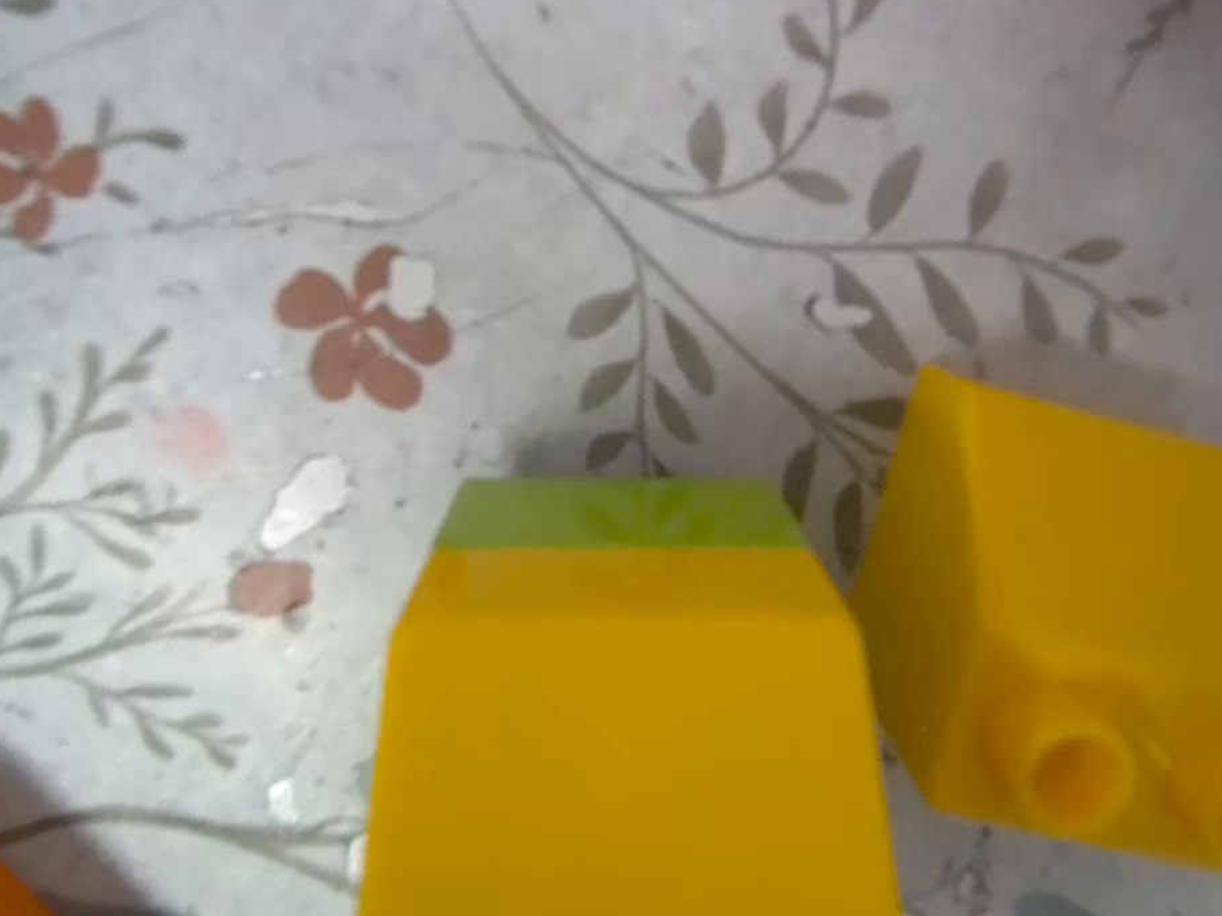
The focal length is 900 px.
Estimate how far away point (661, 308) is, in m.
0.094
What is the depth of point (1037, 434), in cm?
8.3
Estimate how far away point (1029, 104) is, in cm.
9.1
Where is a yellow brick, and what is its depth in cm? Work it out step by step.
Pixel: (1080, 595)
Opposite edges: (1052, 835), (1163, 432)
Apparent size = sqrt((1163 - 1052)^2 + (835 - 432)^2) = 418 px
Real size: about 3.7 cm
Distance = focal length * real size / apparent size = 900 * 3.7 / 418 = 8.0 cm
